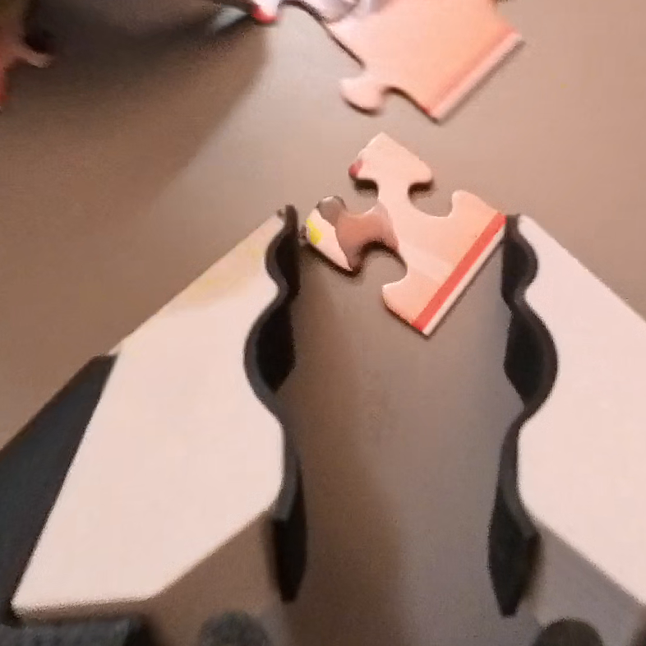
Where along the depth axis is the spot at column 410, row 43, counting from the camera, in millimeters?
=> 164 mm
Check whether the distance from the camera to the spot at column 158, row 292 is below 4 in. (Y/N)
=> N
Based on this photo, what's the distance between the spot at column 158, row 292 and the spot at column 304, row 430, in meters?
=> 0.05 m
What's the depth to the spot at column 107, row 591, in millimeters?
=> 69 mm
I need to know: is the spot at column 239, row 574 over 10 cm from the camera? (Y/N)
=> N
